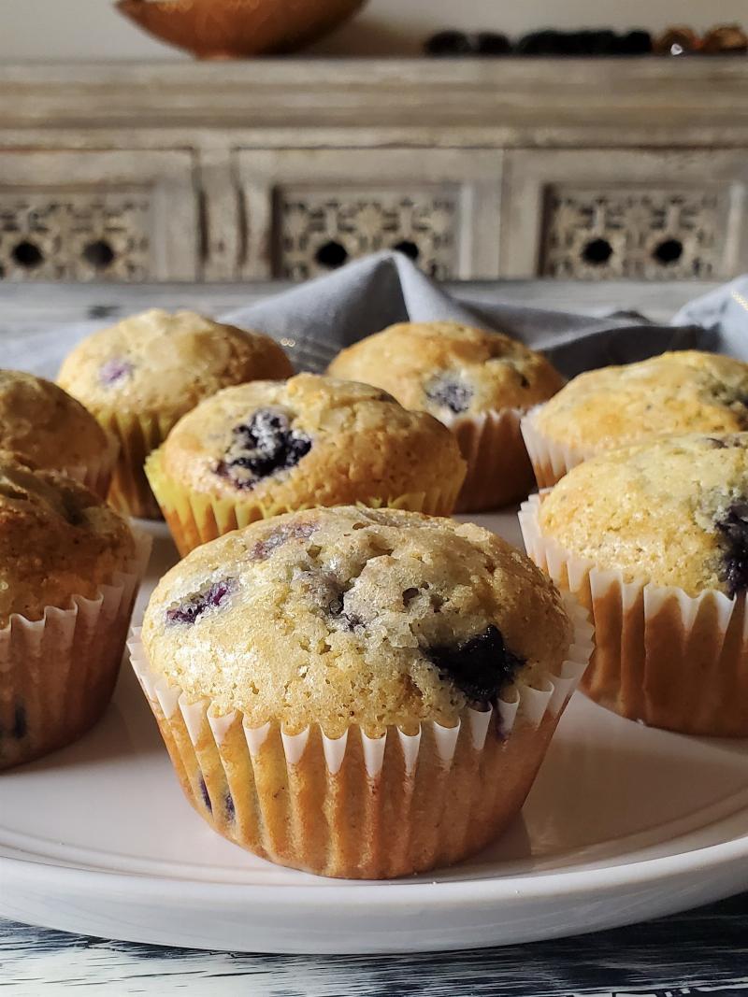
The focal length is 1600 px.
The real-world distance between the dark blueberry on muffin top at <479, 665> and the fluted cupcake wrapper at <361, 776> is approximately 0.024 m.
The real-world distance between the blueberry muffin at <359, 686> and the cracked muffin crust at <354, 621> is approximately 0.012 m.
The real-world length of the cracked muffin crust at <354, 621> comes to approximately 0.066 m.
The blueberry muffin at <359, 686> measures 0.066 m across.
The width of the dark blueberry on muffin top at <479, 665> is 0.013 m.
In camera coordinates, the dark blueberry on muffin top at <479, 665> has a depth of 0.242 m.
